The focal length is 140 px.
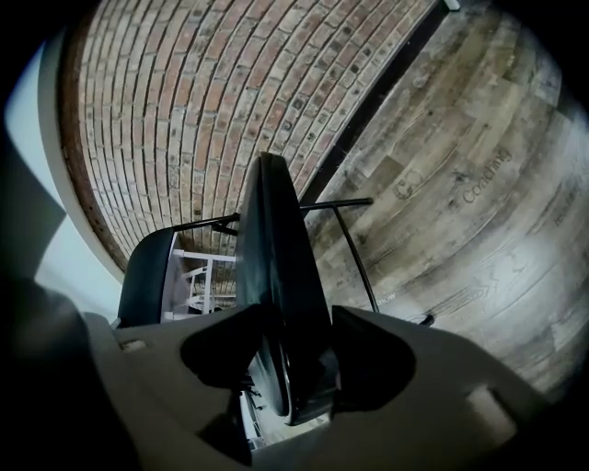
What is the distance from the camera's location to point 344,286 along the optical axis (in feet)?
1.740

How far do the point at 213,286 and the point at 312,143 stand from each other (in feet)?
5.090

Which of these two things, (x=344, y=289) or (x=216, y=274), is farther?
(x=216, y=274)

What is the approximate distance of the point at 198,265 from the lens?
968 mm

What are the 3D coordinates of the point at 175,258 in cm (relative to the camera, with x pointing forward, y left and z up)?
(63.9, 69.0, -12.7)

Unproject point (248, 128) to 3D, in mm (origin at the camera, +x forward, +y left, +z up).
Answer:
(431, 179, 404)

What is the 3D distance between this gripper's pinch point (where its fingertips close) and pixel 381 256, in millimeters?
423

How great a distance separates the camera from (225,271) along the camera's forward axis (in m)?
1.145

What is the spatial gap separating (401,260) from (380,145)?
435mm

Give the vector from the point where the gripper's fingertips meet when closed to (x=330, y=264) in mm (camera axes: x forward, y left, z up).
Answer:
(510, -163, -78)

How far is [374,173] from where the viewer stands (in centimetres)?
46.6

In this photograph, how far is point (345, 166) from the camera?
23.66 inches

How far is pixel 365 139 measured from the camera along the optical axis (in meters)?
0.499

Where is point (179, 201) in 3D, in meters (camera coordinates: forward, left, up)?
(0.559, 0.577, 0.172)

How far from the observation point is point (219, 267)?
3.513 feet

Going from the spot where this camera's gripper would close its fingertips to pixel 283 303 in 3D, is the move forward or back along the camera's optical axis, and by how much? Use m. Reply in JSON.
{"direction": "back", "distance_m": 0.024}

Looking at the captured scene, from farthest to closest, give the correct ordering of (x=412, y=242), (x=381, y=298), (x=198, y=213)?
(x=198, y=213)
(x=381, y=298)
(x=412, y=242)

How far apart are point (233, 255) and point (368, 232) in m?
0.921

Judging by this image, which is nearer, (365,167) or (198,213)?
(365,167)

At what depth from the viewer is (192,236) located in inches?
29.55

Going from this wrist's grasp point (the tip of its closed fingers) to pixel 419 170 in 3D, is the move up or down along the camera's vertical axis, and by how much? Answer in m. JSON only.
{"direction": "up", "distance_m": 0.252}

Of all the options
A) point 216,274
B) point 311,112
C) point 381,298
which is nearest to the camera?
point 381,298

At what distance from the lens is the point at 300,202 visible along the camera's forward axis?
76.2cm

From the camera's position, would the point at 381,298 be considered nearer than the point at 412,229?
No

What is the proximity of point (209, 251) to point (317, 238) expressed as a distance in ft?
2.464

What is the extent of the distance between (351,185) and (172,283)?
105.8 cm

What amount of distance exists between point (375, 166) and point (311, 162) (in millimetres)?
285
